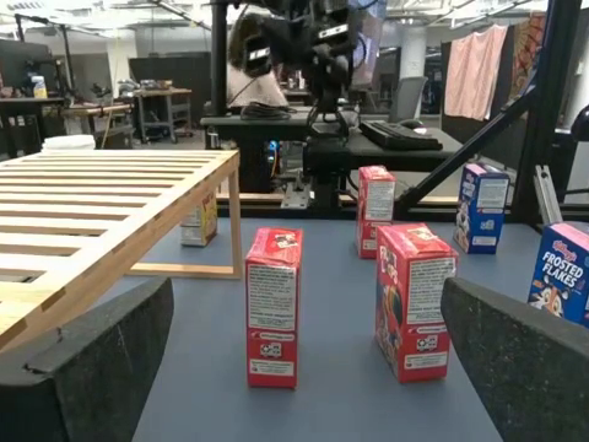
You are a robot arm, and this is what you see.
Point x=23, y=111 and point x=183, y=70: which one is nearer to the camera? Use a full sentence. Between point x=23, y=111 and point x=183, y=70, the one more in the foreground is point x=23, y=111.
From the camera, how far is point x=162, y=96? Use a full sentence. Measured from the camera, point x=162, y=96 is 17.3 feet away.
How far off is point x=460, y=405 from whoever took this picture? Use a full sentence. The estimated depth of point x=460, y=405 from the camera is 1.1 feet.
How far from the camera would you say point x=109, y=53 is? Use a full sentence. Along the camera's viewing axis, point x=109, y=53 is 16.1 feet out.
